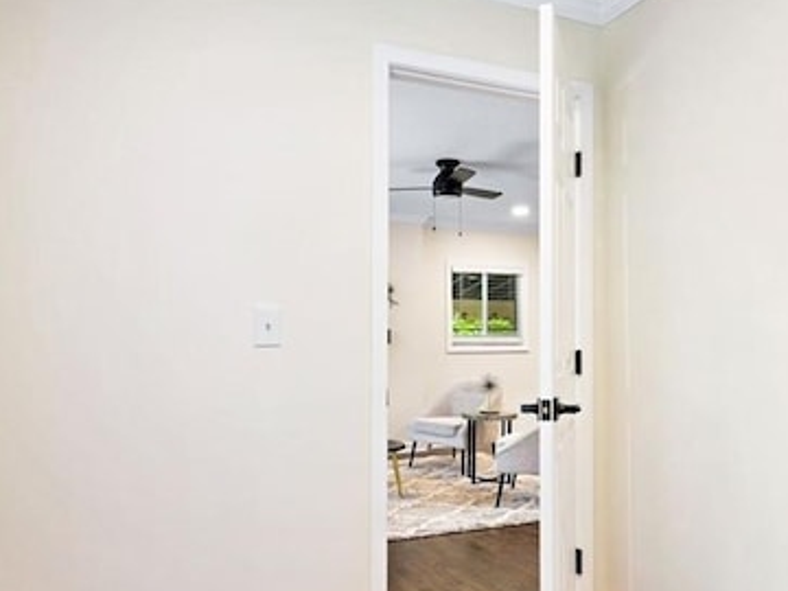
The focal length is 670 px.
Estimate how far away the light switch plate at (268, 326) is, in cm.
210.9
